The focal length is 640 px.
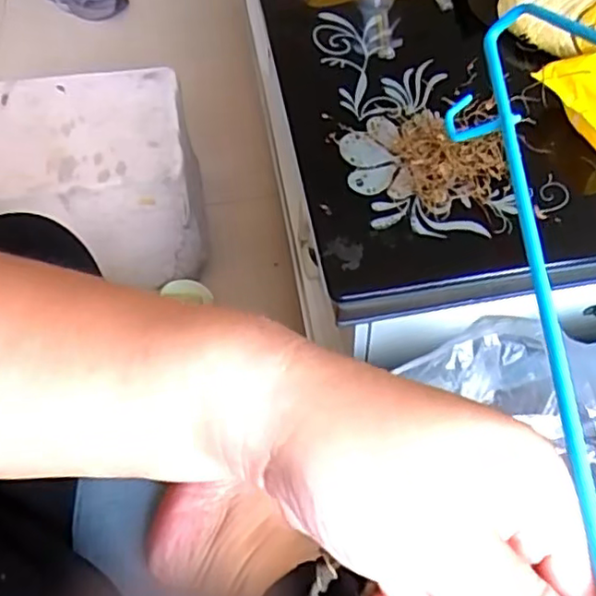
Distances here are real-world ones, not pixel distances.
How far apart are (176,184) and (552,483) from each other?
794mm

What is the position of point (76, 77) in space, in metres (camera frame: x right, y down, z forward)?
(-0.355, -0.355, 1.022)

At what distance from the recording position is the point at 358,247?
51.7 cm

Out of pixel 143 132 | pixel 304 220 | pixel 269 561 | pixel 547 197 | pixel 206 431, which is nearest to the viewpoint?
pixel 206 431

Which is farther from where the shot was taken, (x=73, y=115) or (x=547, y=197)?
(x=73, y=115)

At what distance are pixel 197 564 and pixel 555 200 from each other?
401 mm

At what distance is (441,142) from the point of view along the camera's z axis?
568 millimetres

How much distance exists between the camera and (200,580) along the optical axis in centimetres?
43.9

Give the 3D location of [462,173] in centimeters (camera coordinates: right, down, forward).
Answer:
(14.6, -11.0, 55.0)

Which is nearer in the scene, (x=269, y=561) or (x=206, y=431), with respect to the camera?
(x=206, y=431)

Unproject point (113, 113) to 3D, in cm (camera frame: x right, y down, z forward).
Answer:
(-29.0, -29.2, 100.6)

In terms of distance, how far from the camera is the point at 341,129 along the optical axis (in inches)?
23.54

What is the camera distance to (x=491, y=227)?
0.520 m

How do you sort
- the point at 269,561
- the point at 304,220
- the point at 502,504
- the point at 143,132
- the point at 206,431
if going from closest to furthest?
the point at 502,504 < the point at 206,431 < the point at 269,561 < the point at 304,220 < the point at 143,132

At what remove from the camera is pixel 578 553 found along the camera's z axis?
0.543 feet

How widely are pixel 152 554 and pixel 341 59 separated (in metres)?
0.494

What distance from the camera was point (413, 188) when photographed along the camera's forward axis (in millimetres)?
547

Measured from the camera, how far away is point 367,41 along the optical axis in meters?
0.681

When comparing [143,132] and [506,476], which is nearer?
[506,476]

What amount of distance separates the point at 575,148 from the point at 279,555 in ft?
1.460

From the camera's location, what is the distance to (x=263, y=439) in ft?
0.615

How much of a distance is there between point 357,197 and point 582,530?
412mm
